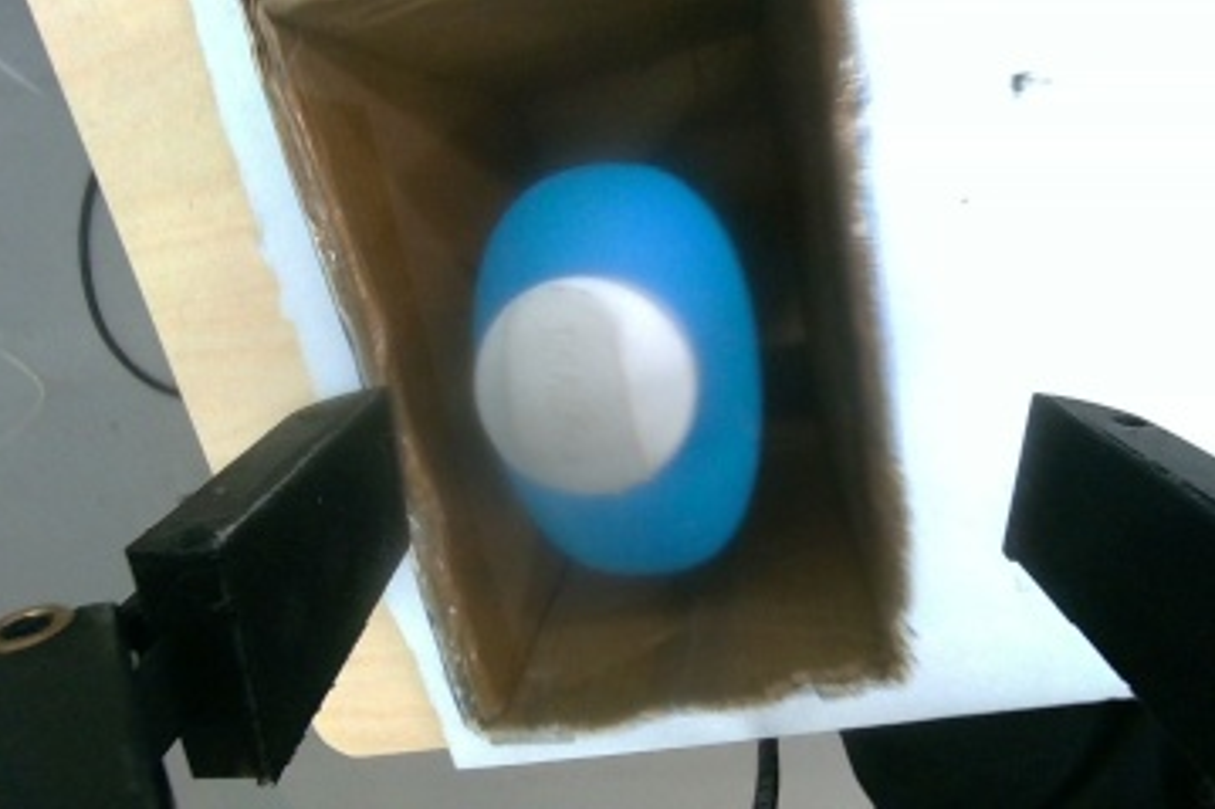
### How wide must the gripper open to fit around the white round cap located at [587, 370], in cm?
about 3.1 cm

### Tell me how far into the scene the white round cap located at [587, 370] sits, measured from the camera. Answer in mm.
about 101 mm

